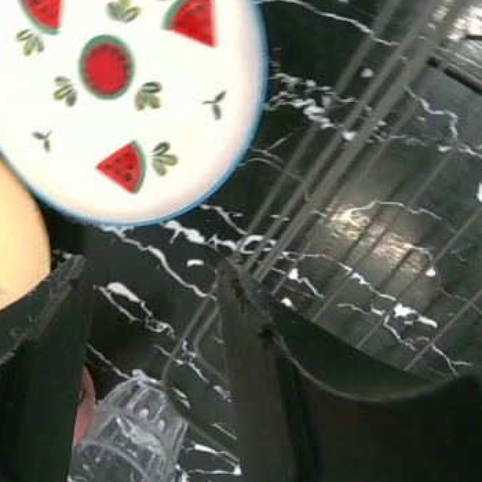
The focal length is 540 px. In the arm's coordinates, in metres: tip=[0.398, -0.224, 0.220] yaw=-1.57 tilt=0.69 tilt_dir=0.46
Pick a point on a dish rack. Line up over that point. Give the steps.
Dish rack: pixel (449, 260)
Where the gripper would land: (273, 151)
Gap right in the picture ≈ 0.109 m
Gap up in the picture ≈ -0.058 m
Picture right, in the arm's axes = (cos(yaw), sin(yaw)) = (cos(-1.57), sin(-1.57)) = (0.001, -1.000)
Picture up, in the arm's axes = (-sin(yaw), cos(yaw)) = (1.000, 0.001)
Move = gap right · picture right + gap up · picture up = 0.109 · (0.001, -1.000) + (-0.058) · (1.000, 0.001) = (-0.058, -0.109) m
Goal = tip + move = (0.398, -0.224) + (-0.058, -0.109) = (0.340, -0.333) m
Length of the move = √((-0.058)² + (-0.109)²) = 0.123 m
Lined up already (within 0.02 m)? 0.123 ≥ 0.02, so no
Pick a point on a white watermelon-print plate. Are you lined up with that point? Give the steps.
White watermelon-print plate: pixel (121, 42)
Where the gripper would land: (273, 151)
Gap right in the picture ≈ -0.099 m
Gap up in the picture ≈ 0.066 m
Picture right, in the arm's axes = (cos(yaw), sin(yaw)) = (cos(-1.57), sin(-1.57)) = (0.001, -1.000)
Picture up, in the arm's axes = (-sin(yaw), cos(yaw)) = (1.000, 0.001)
Move = gap right · picture right + gap up · picture up = -0.099 · (0.001, -1.000) + 0.066 · (1.000, 0.001) = (0.066, 0.099) m
Goal = tip + move = (0.398, -0.224) + (0.066, 0.099) = (0.464, -0.125) m
Length of the move = √(0.066² + 0.099²) = 0.119 m
Lined up (within 0.02 m)? 0.119 ≥ 0.02, so no
